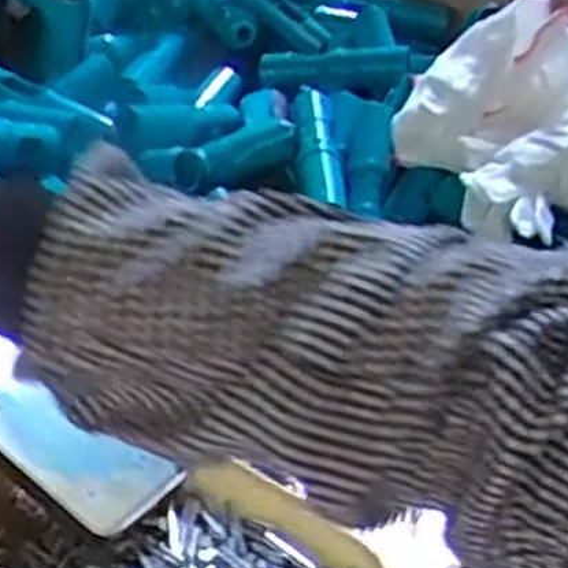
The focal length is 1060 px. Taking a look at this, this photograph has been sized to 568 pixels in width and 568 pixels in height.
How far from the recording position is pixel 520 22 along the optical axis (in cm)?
78.1

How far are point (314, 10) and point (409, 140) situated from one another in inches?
9.33

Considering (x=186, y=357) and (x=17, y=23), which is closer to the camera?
(x=186, y=357)

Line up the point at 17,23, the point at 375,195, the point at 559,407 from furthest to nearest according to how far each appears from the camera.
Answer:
the point at 17,23 → the point at 375,195 → the point at 559,407

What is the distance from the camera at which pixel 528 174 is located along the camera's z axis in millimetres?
730

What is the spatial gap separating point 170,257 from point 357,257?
6.2cm

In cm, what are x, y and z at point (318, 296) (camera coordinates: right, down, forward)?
(1.1, 0.4, 34.9)

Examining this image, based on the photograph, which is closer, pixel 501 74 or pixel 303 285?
pixel 303 285

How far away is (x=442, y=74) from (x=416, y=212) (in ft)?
0.329

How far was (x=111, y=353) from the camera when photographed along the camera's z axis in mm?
358

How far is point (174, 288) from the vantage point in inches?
13.74

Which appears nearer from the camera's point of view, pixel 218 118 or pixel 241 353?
pixel 241 353

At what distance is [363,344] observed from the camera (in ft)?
1.137

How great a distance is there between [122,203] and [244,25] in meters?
0.579

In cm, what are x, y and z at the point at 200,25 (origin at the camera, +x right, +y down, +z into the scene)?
(-7.4, -22.9, 93.8)

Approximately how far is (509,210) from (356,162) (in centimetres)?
11.7

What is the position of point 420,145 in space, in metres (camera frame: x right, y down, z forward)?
(0.096, -0.097, 0.760)

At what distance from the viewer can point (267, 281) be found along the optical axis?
0.350 meters

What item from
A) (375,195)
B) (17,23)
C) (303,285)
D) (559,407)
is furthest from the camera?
(17,23)

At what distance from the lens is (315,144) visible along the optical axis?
0.758m

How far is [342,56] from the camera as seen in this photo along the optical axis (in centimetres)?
87.2

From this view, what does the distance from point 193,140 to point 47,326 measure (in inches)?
18.15

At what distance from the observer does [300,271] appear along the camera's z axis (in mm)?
351
